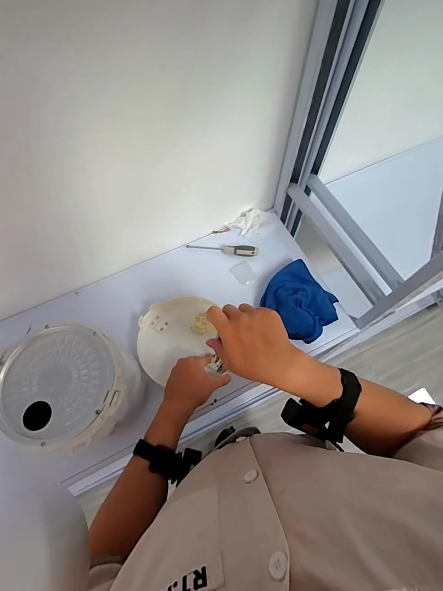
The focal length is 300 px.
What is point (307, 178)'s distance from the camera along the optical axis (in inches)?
29.86

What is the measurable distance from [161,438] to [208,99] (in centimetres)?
65.3

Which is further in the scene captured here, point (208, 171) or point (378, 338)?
point (378, 338)

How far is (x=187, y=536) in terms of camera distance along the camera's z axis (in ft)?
0.88

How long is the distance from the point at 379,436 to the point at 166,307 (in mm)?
471

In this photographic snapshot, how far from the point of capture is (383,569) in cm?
19.8

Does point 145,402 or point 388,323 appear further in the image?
point 388,323

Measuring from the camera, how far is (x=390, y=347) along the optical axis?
1.67 m

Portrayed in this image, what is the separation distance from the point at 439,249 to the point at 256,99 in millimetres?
445

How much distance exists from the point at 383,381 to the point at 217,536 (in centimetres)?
167.0

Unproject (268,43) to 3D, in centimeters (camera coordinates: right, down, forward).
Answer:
(8.2, -43.6, 51.0)

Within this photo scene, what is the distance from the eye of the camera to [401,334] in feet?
5.50

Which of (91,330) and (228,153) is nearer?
(91,330)

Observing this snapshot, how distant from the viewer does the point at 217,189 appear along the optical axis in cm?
76.8

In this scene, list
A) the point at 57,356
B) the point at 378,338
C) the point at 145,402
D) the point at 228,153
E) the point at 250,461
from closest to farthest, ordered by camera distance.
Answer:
the point at 250,461, the point at 57,356, the point at 145,402, the point at 228,153, the point at 378,338

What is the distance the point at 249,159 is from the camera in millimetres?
711

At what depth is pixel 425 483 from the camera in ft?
0.83

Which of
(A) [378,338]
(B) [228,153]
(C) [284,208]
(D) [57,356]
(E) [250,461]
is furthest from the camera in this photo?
(A) [378,338]

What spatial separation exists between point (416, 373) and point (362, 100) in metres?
1.60

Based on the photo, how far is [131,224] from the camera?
78.6 centimetres

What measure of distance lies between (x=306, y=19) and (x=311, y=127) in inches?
7.48

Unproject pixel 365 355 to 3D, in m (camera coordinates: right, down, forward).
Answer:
(0.808, 0.334, 1.657)

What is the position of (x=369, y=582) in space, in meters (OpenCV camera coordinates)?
(0.096, 0.186, 0.192)
